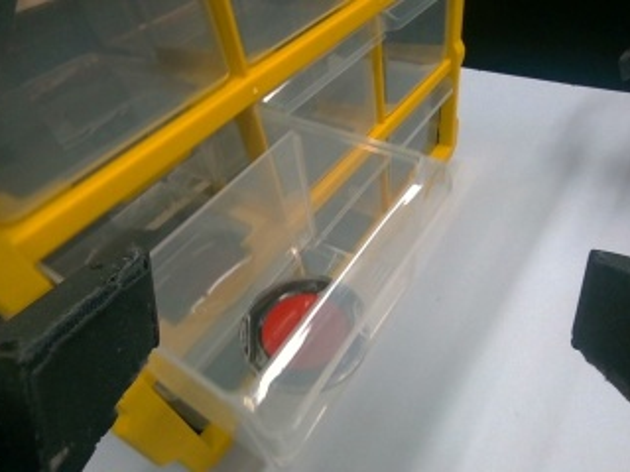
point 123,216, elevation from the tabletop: 19.6 cm
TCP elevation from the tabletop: 21.8 cm
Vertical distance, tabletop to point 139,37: 25.1 cm
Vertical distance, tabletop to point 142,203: 19.5 cm
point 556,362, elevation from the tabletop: 0.0 cm
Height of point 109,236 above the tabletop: 19.3 cm
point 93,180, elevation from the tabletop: 21.7 cm
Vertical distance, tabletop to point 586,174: 0.0 cm
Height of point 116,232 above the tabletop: 19.2 cm
